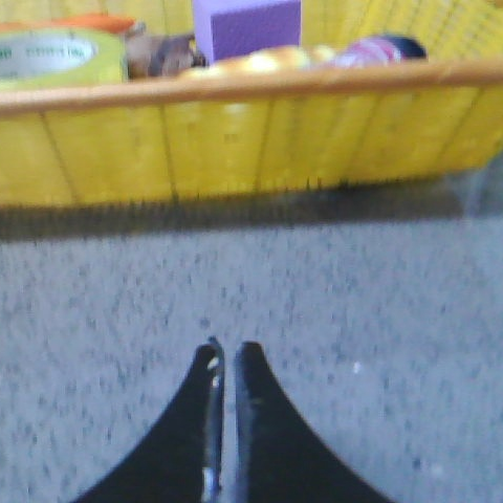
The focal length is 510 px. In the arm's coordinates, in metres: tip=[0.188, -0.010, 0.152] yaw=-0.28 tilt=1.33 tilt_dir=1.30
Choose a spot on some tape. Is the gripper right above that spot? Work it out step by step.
Tape: at (41, 58)
Spot straight below the gripper: (236, 488)
Gap right in the picture ~ -0.107 m
Gap up in the picture ~ 0.249 m
Picture right, in the arm's axes = (cos(yaw), sin(yaw)) = (cos(-0.28), sin(-0.28)) = (0.961, -0.276)
Picture up, in the arm's axes = (-sin(yaw), cos(yaw)) = (0.276, 0.961)
Move = gap right * picture right + gap up * picture up = -0.107 * (0.961, -0.276) + 0.249 * (0.276, 0.961) = (-0.034, 0.269) m
New position = tip + move = (0.188, -0.010) + (-0.034, 0.269) = (0.154, 0.259) m
Length of the move = sqrt((-0.034)**2 + 0.269**2) = 0.271 m
Lined up (within 0.02 m)? 0.271 >= 0.02, so no
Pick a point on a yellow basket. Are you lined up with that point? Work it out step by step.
Yellow basket: at (154, 140)
Spot straight below the gripper: (236, 488)
Gap right in the picture ~ -0.026 m
Gap up in the picture ~ 0.116 m
Picture right, in the arm's axes = (cos(yaw), sin(yaw)) = (cos(-0.28), sin(-0.28)) = (0.961, -0.276)
Picture up, in the arm's axes = (-sin(yaw), cos(yaw)) = (0.276, 0.961)
Move = gap right * picture right + gap up * picture up = -0.026 * (0.961, -0.276) + 0.116 * (0.276, 0.961) = (0.007, 0.119) m
New position = tip + move = (0.188, -0.010) + (0.007, 0.119) = (0.195, 0.109) m
Length of the move = sqrt(0.007**2 + 0.119**2) = 0.119 m
Lined up (within 0.02 m)? 0.119 >= 0.02, so no
